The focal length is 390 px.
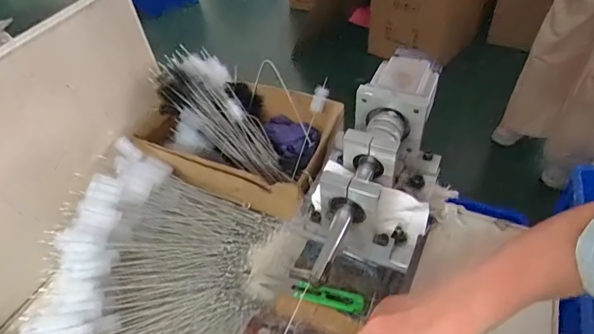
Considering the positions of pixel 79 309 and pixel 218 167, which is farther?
pixel 218 167

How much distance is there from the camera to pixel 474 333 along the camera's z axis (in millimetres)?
326

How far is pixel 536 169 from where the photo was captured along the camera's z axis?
5.467ft

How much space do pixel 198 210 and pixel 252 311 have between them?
0.528 ft

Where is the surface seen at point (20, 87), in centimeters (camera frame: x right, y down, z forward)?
(-33.0, -9.6, 47.0)

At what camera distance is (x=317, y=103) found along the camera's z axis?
2.047ft

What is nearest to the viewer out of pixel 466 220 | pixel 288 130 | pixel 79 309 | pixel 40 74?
pixel 79 309

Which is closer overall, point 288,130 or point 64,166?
point 64,166

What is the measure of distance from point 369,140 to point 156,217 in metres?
0.306

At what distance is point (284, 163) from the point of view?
0.602 meters

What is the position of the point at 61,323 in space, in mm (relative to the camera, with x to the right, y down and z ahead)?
(-250, 167, 417)

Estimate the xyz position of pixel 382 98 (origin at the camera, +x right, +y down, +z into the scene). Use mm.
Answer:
(103, -82, 471)

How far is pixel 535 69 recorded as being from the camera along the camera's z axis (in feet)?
4.520

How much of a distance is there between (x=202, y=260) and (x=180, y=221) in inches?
2.54

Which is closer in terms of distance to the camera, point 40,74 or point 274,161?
point 40,74

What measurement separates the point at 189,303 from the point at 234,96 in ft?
1.087

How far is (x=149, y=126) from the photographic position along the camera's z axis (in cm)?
60.8

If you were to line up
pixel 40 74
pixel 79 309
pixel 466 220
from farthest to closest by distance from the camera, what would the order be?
pixel 466 220
pixel 40 74
pixel 79 309

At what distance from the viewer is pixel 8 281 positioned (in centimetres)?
47.5

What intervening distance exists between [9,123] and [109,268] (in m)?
0.208

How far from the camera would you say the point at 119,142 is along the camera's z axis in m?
0.555

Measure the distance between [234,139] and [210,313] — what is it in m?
0.256

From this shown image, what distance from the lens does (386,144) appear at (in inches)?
16.77
